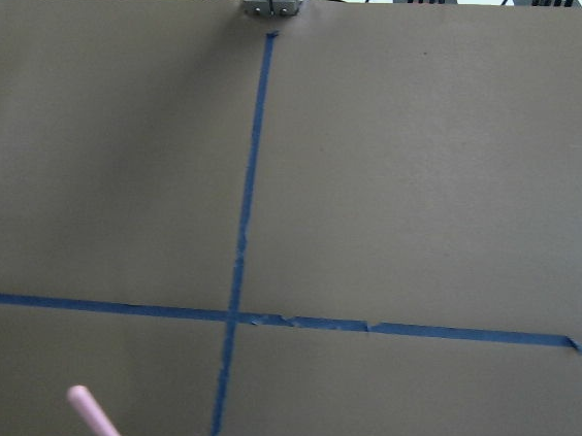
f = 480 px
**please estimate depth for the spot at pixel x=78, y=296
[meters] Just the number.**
0.469

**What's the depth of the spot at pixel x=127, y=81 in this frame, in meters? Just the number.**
0.567

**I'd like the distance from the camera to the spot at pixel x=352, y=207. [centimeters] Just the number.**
48.9

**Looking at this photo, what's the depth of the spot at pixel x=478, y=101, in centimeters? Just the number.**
52.9

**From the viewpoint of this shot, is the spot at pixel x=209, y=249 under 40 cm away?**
No.

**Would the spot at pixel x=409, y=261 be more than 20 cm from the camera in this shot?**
Yes.

